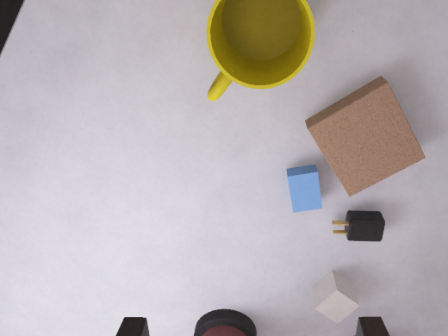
> Tell me how far it is between the point at (302, 293) and the block at (304, 188).
A: 0.175 m B: 0.342 m
A
> Distance of the plug at (362, 226) from the lens?
A: 0.122 m B: 0.478 m C: 0.303 m D: 0.192 m
B
> What distance is there between the plug at (362, 226) and the box at (365, 136)?
A: 0.075 m B: 0.167 m C: 0.112 m D: 0.051 m
C
> The point at (113, 237) is it farther from camera than the box at (365, 136)?
A: No B: Yes
B
> Give me the depth of the mug at (258, 33).
A: 0.194 m B: 0.419 m C: 0.090 m D: 0.906 m
B
> which is nearer, the point at (362, 33) or the point at (207, 222)
A: the point at (207, 222) B: the point at (362, 33)
B
